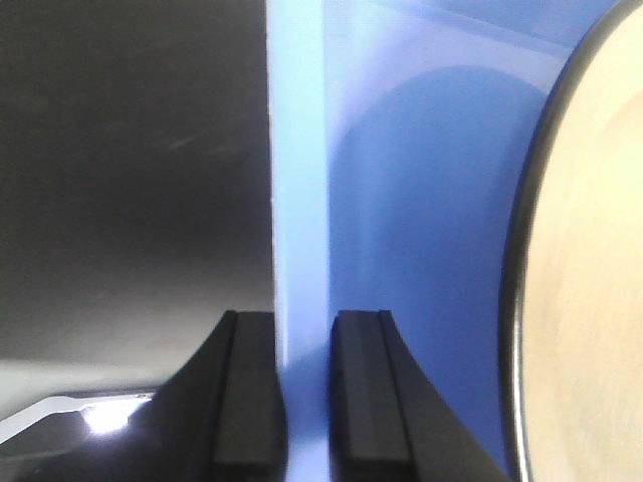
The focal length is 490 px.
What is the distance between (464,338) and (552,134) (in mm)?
96

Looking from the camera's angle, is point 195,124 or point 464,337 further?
point 195,124

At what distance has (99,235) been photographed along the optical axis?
317 millimetres

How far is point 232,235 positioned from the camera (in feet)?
1.12

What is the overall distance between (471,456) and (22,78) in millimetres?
374

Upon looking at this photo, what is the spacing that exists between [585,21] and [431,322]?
0.13m

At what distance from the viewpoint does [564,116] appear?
0.11 meters

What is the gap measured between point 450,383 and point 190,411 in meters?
0.13

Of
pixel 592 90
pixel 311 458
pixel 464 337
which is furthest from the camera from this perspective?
pixel 464 337

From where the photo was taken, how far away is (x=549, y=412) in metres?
0.13

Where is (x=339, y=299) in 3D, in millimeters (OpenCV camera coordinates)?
(11, 28, 181)

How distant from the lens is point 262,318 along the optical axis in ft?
0.34

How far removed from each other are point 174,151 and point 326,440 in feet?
0.87

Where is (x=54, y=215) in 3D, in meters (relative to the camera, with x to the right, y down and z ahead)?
(-0.162, -0.005, 0.315)

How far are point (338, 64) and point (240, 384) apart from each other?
4.71 inches

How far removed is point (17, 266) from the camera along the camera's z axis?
0.32 meters

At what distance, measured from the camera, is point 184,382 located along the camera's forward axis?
0.08m

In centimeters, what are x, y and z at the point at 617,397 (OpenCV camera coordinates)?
(10.2, 5.8, 16.5)

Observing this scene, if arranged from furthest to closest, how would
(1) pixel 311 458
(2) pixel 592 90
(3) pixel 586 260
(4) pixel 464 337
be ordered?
(4) pixel 464 337
(3) pixel 586 260
(2) pixel 592 90
(1) pixel 311 458

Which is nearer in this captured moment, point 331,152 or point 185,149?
point 331,152

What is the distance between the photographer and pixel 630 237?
16.9cm

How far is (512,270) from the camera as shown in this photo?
0.335ft
